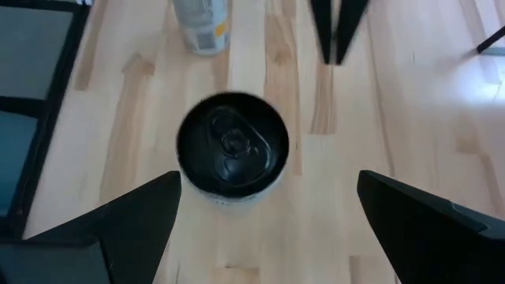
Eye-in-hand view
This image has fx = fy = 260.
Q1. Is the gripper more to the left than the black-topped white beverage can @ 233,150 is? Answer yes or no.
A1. no

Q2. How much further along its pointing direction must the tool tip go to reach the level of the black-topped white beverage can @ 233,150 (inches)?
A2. 0.8 inches more.

